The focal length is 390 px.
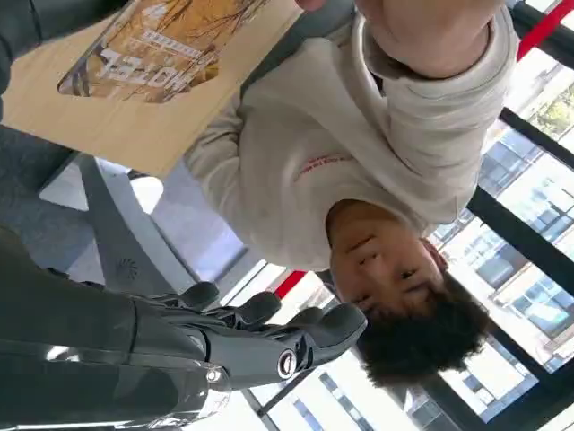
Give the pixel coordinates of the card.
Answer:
[154,45]

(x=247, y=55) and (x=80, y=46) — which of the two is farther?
(x=247, y=55)

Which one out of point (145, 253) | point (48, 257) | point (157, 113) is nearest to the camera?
point (157, 113)

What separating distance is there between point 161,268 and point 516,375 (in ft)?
8.642

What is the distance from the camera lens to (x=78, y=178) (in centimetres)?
145.2

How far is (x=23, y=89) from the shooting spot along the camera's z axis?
1.262 feet

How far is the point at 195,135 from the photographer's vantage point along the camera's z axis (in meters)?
0.644

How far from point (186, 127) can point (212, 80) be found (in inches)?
3.34

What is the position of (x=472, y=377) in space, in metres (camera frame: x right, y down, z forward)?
(1.310, 1.153, 2.838)

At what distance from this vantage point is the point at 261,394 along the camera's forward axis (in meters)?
3.676

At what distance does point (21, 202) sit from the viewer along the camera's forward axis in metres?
1.388

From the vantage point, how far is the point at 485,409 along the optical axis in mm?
2785

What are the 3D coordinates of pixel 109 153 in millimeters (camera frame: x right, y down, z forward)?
(-252, -87, 533)

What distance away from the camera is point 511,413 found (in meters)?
2.721

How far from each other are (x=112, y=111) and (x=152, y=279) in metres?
0.860

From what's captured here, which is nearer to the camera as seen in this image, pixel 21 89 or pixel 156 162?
pixel 21 89

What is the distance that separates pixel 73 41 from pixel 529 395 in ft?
10.707

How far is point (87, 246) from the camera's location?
73.31 inches
